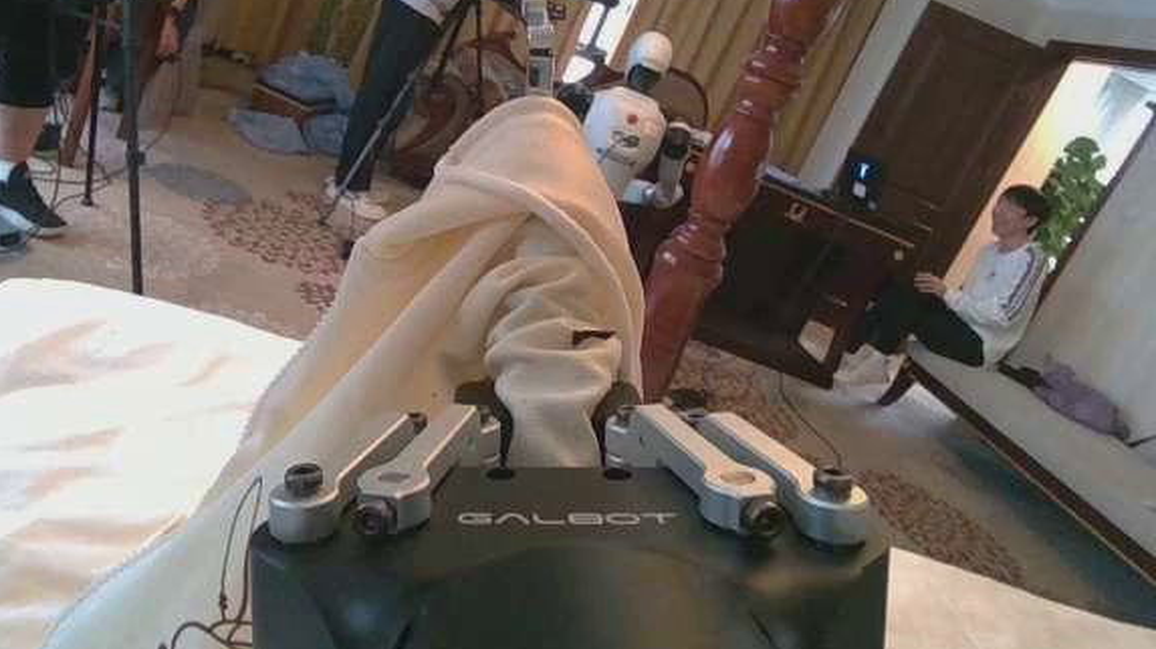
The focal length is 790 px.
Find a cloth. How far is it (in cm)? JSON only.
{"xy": [997, 297], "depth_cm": 346.1}
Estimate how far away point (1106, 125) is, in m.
4.158
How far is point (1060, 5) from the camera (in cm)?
460.5
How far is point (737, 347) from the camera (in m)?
3.521
